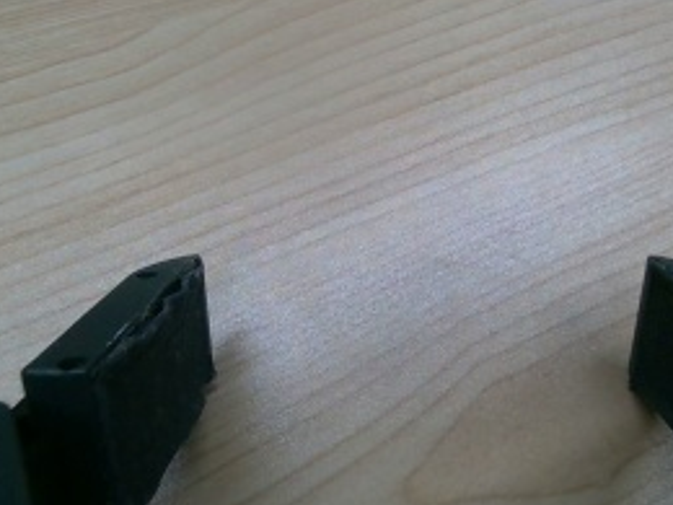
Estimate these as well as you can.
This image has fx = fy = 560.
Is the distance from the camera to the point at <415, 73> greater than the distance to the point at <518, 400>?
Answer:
yes
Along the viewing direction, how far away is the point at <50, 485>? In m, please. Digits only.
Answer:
0.066
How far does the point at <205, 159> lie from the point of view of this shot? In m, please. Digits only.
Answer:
0.129
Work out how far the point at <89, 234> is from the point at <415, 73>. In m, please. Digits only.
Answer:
0.084
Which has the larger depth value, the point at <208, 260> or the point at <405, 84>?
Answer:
point at <405, 84>
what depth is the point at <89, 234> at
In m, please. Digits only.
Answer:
0.121
